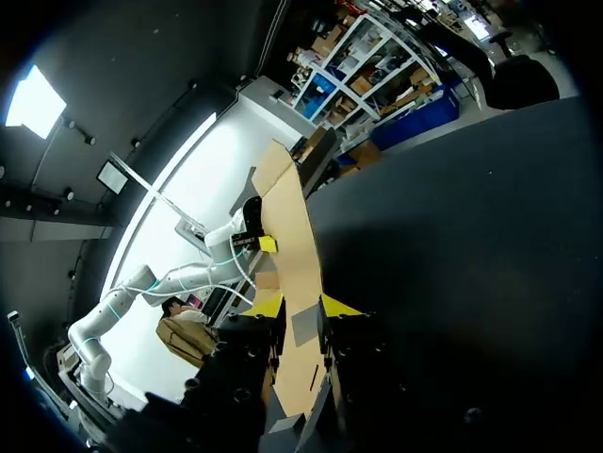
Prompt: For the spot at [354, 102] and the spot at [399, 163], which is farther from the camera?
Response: The spot at [354, 102].

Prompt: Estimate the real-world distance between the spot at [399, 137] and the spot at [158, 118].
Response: 12.7 ft.

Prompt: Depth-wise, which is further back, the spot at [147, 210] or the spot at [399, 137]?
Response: The spot at [147, 210].

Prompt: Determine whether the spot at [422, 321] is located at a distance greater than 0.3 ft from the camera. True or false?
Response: True.

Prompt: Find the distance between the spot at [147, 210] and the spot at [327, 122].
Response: 11.6 ft.

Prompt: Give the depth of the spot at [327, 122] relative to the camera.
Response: 10.0 ft.

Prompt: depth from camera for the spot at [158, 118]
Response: 8.0 ft.

